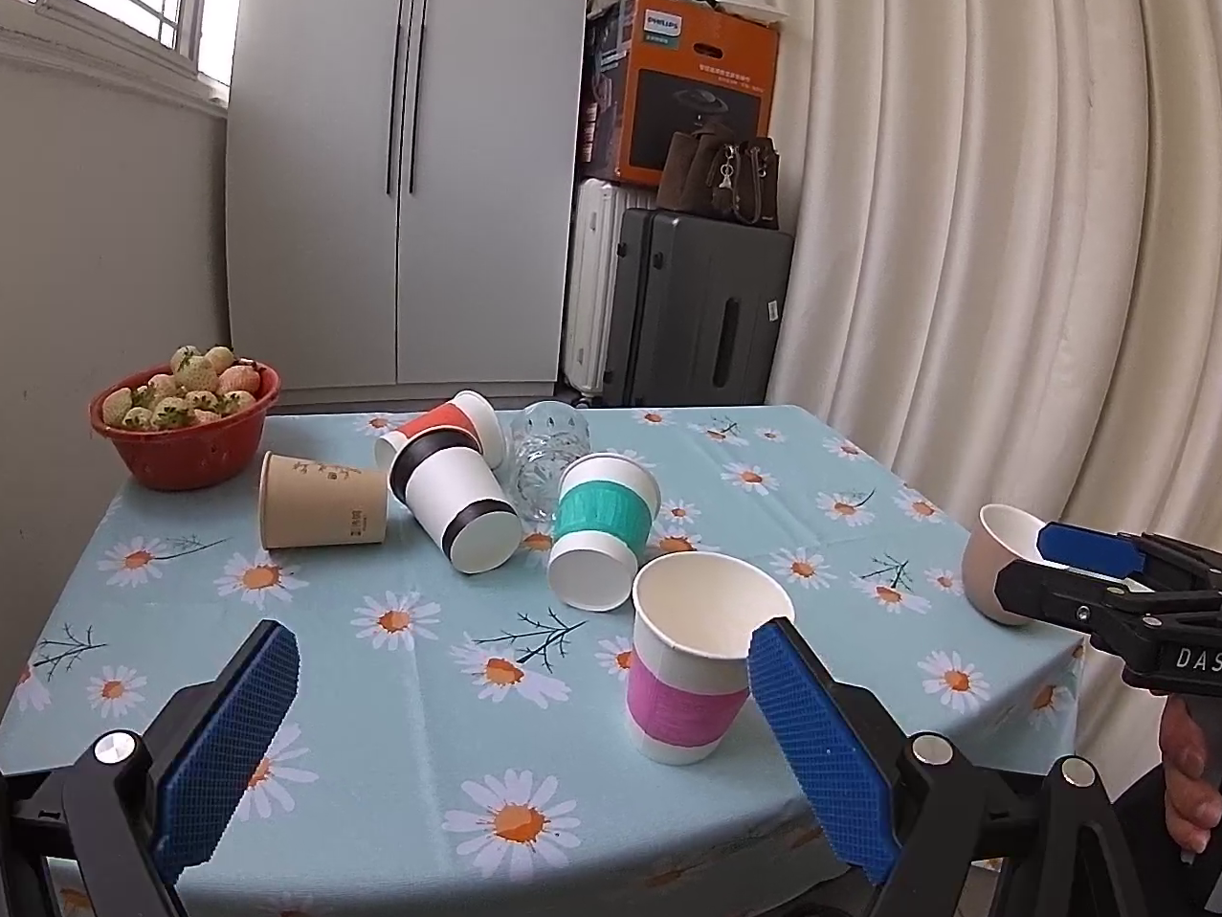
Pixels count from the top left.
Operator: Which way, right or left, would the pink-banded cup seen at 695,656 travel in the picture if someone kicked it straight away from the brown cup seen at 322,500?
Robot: Right
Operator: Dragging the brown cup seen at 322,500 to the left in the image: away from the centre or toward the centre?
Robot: Away from the centre
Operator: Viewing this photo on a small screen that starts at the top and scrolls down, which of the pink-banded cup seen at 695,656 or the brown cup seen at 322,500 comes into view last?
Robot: The pink-banded cup
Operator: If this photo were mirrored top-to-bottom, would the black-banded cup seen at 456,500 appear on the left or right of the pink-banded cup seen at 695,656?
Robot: Left
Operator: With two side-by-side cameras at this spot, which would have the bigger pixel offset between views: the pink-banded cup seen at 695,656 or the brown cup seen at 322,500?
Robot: The pink-banded cup
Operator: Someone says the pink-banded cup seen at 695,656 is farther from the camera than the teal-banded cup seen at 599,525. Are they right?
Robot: No
